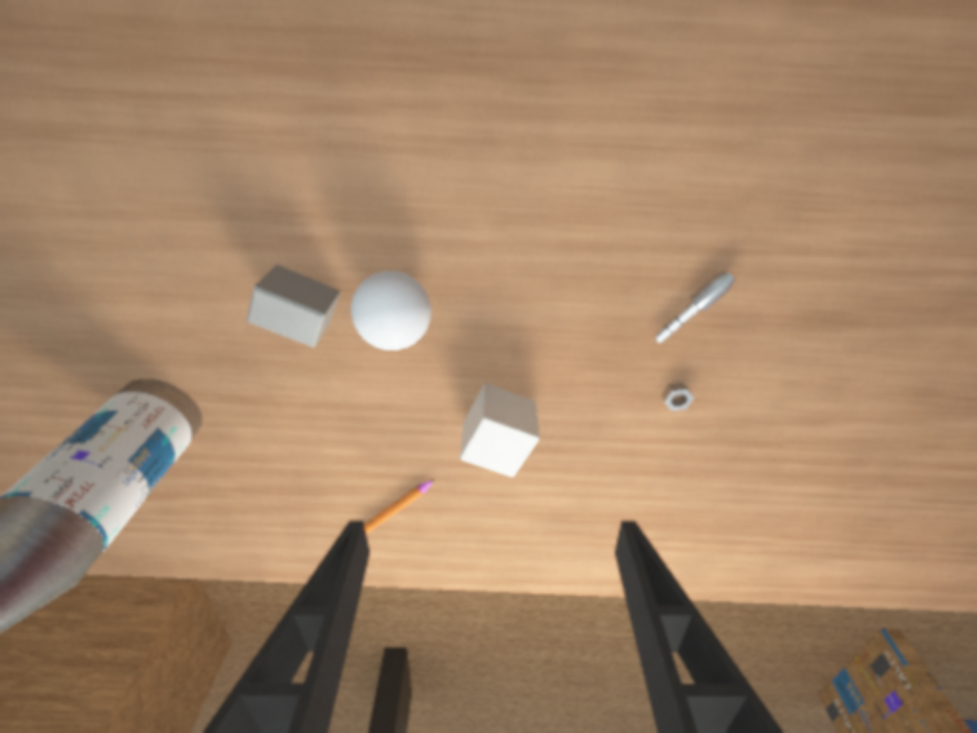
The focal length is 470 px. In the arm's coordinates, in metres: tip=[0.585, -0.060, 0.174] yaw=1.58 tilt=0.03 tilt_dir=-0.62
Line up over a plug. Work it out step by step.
Plug: pixel (699, 300)
Where the gripper would land: (496, 283)
Gap right in the image ~ 0.114 m
Gap up in the image ~ -0.005 m
Image right, in the arm's axes = (cos(yaw), sin(yaw)) = (cos(1.58), sin(1.58)) = (-0.009, 1.000)
Image up, in the arm's axes = (-sin(yaw), cos(yaw)) = (-1.000, -0.009)
Move = gap right * image right + gap up * image up = 0.114 * (-0.009, 1.000) + (-0.005) * (-1.000, -0.009) = (0.004, 0.114) m
New position = tip + move = (0.585, -0.060) + (0.004, 0.114) = (0.589, 0.054) m
Length of the move = sqrt(0.004**2 + 0.114**2) = 0.114 m
Lined up before the move (within 0.02 m)? 0.114 >= 0.02, so no
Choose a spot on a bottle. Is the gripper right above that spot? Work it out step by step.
Bottle: pixel (88, 493)
Where the gripper would land: (496, 283)
Gap right in the image ~ -0.212 m
Gap up in the image ~ -0.080 m
Image right, in the arm's axes = (cos(yaw), sin(yaw)) = (cos(1.58), sin(1.58)) = (-0.009, 1.000)
Image up, in the arm's axes = (-sin(yaw), cos(yaw)) = (-1.000, -0.009)
Move = gap right * image right + gap up * image up = -0.212 * (-0.009, 1.000) + (-0.080) * (-1.000, -0.009) = (0.082, -0.211) m
New position = tip + move = (0.585, -0.060) + (0.082, -0.211) = (0.667, -0.271) m
Length of the move = sqrt(0.082**2 + (-0.211)**2) = 0.226 m
Lined up (within 0.02 m)? 0.226 >= 0.02, so no
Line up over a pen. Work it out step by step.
Pen: pixel (397, 506)
Where the gripper would land: (496, 283)
Gap right in the image ~ -0.077 m
Gap up in the image ~ -0.185 m
Image right, in the arm's axes = (cos(yaw), sin(yaw)) = (cos(1.58), sin(1.58)) = (-0.009, 1.000)
Image up, in the arm's axes = (-sin(yaw), cos(yaw)) = (-1.000, -0.009)
Move = gap right * image right + gap up * image up = -0.077 * (-0.009, 1.000) + (-0.185) * (-1.000, -0.009) = (0.186, -0.075) m
New position = tip + move = (0.585, -0.060) + (0.186, -0.075) = (0.771, -0.135) m
Length of the move = sqrt(0.186**2 + (-0.075)**2) = 0.201 m
Lined up before the move (within 0.02 m)? 0.201 >= 0.02, so no
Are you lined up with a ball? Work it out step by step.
Ball: pixel (390, 310)
Where the gripper would land: (496, 283)
Gap right in the image ~ -0.054 m
Gap up in the image ~ 0.003 m
Image right, in the arm's axes = (cos(yaw), sin(yaw)) = (cos(1.58), sin(1.58)) = (-0.009, 1.000)
Image up, in the arm's axes = (-sin(yaw), cos(yaw)) = (-1.000, -0.009)
Move = gap right * image right + gap up * image up = -0.054 * (-0.009, 1.000) + 0.003 * (-1.000, -0.009) = (-0.003, -0.054) m
New position = tip + move = (0.585, -0.060) + (-0.003, -0.054) = (0.582, -0.114) m
Length of the move = sqrt((-0.003)**2 + (-0.054)**2) = 0.054 m
Lined up (within 0.02 m)? 0.054 >= 0.02, so no
